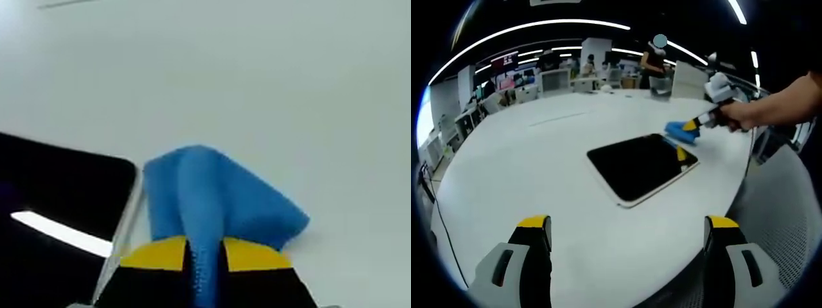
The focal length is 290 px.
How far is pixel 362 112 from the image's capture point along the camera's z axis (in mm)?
200

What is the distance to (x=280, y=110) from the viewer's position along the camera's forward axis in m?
0.213

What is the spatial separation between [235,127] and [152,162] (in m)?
0.083

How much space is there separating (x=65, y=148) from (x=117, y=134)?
0.044 metres

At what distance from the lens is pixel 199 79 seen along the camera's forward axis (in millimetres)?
245

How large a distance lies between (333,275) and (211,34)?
0.253 m

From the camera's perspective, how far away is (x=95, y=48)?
0.304 meters

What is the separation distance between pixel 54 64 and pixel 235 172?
0.917ft

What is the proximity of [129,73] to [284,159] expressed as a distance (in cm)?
17.0

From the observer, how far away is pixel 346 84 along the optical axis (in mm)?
219

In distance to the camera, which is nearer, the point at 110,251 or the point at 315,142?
the point at 110,251

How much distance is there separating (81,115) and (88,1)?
0.938ft

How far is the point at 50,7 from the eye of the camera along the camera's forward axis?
16.74 inches

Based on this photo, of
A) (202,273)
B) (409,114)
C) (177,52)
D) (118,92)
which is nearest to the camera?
(202,273)

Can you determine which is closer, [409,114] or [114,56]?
[409,114]

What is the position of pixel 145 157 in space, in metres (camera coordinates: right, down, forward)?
(-0.043, 0.003, 0.204)

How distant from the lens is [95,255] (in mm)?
157

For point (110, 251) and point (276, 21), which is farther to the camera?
point (276, 21)

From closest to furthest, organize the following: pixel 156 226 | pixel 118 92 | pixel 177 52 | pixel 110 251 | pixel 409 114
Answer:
pixel 156 226 → pixel 110 251 → pixel 409 114 → pixel 118 92 → pixel 177 52

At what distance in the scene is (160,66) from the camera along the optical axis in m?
0.263

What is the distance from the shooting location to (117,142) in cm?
21.5

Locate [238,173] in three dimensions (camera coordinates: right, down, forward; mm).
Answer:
(15, 9, 133)

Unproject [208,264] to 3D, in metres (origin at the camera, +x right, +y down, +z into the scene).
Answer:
(0.002, 0.041, 0.100)
